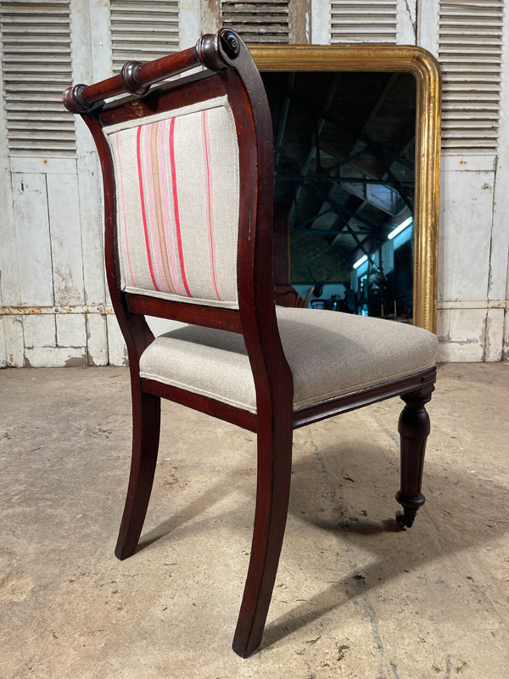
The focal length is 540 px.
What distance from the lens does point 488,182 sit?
10.3 ft

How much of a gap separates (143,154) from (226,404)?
484 millimetres

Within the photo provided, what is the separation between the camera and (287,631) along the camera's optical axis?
3.38 feet

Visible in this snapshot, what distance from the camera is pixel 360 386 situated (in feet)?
3.37

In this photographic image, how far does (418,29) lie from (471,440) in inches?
90.2

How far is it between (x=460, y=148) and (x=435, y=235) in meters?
0.53

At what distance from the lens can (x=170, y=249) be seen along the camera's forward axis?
0.98 meters

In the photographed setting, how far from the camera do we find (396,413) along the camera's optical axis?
233 cm

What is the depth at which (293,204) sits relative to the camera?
3.60 metres

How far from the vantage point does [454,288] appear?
3.20m

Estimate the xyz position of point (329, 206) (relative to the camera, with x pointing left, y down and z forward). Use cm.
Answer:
(-50, -88, 360)

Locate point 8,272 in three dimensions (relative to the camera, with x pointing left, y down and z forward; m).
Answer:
(1.43, -0.39, 3.14)

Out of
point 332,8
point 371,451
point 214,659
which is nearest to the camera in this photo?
point 214,659

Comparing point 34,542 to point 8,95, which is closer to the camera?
point 34,542

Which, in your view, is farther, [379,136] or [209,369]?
[379,136]

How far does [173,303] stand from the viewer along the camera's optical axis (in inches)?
41.1

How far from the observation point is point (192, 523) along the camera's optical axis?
1.43 metres

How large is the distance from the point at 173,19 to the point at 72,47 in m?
0.58

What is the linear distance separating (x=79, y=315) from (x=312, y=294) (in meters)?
1.58

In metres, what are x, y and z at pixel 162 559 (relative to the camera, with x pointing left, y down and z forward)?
(0.22, 0.51, 1.27)

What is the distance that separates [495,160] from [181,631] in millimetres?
3032

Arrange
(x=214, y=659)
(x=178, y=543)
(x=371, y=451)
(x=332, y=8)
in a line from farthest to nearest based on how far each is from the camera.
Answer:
1. (x=332, y=8)
2. (x=371, y=451)
3. (x=178, y=543)
4. (x=214, y=659)

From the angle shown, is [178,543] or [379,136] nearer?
[178,543]
